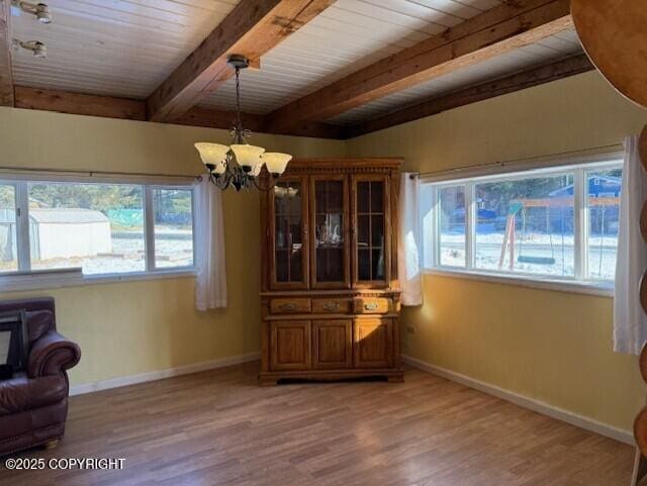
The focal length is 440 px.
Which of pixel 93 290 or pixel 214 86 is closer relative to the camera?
pixel 214 86

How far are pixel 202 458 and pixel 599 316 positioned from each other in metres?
2.73

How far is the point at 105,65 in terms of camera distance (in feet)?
10.3

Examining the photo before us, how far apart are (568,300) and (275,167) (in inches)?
88.4

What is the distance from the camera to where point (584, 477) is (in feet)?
8.07

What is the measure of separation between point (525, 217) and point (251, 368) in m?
2.92

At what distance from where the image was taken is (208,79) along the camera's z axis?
2.93m

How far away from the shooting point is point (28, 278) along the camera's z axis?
3566 mm

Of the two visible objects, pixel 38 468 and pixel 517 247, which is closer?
pixel 38 468

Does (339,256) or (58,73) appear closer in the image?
(58,73)

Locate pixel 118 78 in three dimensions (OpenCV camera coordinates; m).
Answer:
(-1.59, -1.28, 3.41)

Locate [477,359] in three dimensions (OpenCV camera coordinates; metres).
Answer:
(1.33, 1.00, 3.78)

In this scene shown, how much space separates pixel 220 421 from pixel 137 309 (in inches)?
57.6

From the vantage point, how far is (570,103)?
303 cm

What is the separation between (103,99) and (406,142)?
2.82m

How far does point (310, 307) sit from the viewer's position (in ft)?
13.1

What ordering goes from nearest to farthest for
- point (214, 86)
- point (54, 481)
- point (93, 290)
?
point (54, 481) → point (214, 86) → point (93, 290)

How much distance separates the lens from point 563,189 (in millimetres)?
3207

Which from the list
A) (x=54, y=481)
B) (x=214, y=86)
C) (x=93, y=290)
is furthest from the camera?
(x=93, y=290)

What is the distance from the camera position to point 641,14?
2.09 feet

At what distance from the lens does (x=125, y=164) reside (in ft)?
13.0

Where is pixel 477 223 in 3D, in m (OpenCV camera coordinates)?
(1.37, -0.17, 3.91)

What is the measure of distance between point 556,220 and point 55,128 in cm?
408
